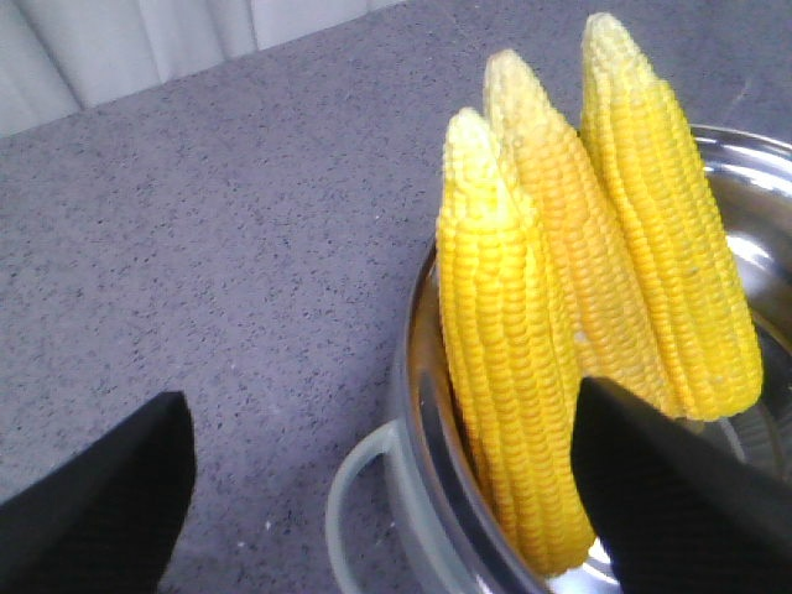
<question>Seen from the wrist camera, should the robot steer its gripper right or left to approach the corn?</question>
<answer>Right</answer>
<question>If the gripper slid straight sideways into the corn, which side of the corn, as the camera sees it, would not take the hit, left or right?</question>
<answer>Right</answer>
